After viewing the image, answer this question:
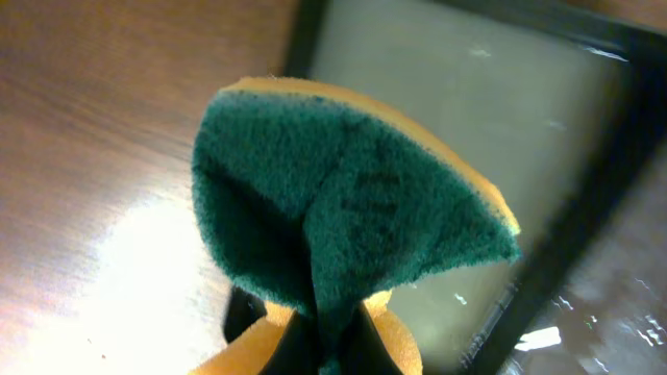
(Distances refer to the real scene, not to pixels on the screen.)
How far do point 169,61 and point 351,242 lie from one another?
21.6cm

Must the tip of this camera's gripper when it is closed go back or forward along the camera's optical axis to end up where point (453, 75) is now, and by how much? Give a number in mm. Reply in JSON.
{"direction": "forward", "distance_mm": 101}

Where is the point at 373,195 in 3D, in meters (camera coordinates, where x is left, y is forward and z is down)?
(-0.008, 0.073, 0.002)

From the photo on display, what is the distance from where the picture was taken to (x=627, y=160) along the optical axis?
19.4 centimetres

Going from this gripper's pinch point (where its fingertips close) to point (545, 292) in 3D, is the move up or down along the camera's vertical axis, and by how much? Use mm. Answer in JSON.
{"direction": "down", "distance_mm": 38}

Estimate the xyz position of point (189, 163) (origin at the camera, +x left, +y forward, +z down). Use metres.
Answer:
(0.108, 0.251, -0.019)

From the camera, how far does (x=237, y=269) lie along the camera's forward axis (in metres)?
0.081

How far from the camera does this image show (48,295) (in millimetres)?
329

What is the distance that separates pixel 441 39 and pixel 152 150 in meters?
0.215

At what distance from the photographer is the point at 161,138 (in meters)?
0.249

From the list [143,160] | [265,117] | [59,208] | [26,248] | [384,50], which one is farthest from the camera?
[26,248]

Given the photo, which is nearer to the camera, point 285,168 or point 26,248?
point 285,168

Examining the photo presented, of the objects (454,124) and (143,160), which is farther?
(143,160)

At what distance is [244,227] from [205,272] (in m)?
0.227

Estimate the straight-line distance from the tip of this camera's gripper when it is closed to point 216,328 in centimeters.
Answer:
25.0

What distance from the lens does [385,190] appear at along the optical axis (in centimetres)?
7.3

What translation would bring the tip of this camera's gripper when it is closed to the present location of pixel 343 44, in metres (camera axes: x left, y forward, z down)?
(-0.006, 0.106, -0.120)

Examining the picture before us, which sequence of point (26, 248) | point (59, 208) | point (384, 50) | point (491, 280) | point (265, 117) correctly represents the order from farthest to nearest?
point (26, 248)
point (59, 208)
point (491, 280)
point (384, 50)
point (265, 117)

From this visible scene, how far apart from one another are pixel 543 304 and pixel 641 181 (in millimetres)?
99

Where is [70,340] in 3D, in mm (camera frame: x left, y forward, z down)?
(274, 347, 158)

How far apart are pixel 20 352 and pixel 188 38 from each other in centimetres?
40.3

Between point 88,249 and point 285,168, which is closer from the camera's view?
point 285,168

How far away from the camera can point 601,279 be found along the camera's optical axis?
8.71 inches

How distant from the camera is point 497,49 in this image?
0.614ft

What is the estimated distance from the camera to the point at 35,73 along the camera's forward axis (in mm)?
251

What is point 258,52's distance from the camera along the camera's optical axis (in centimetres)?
21.7
